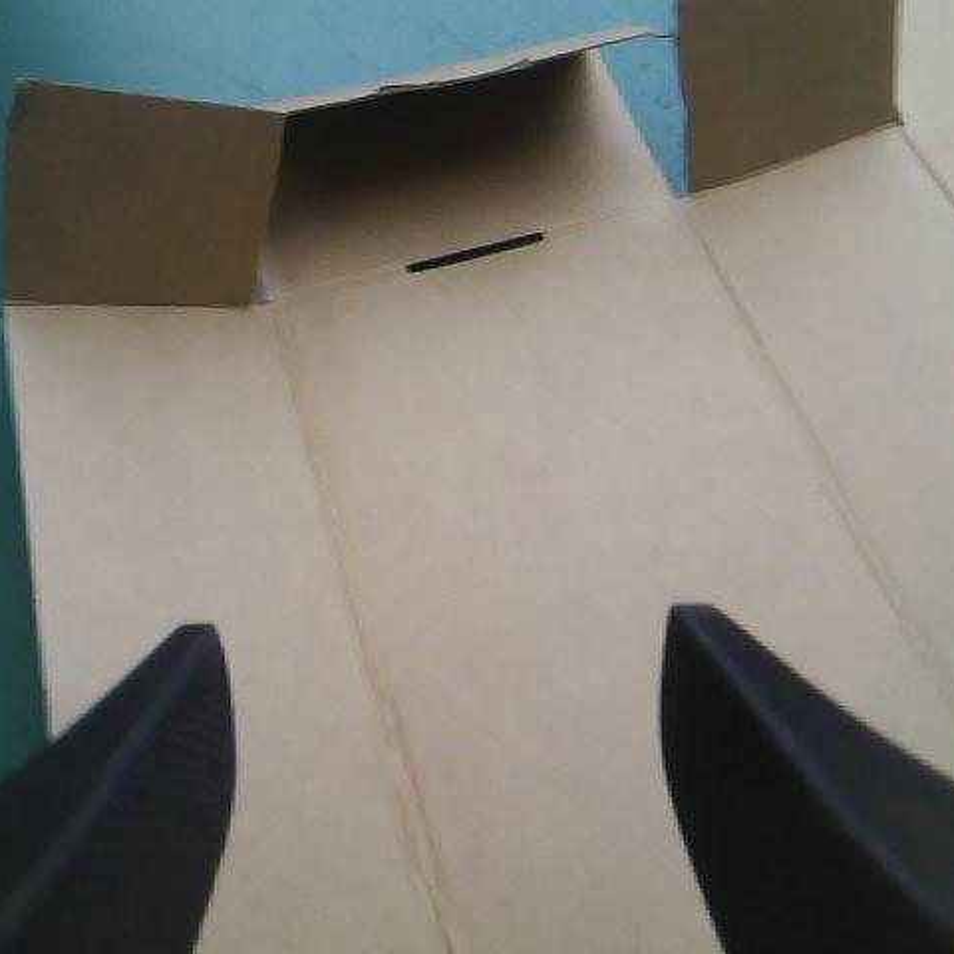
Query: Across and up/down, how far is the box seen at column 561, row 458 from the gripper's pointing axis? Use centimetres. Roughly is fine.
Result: right 5, then down 7
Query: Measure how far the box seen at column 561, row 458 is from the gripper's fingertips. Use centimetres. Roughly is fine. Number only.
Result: 25
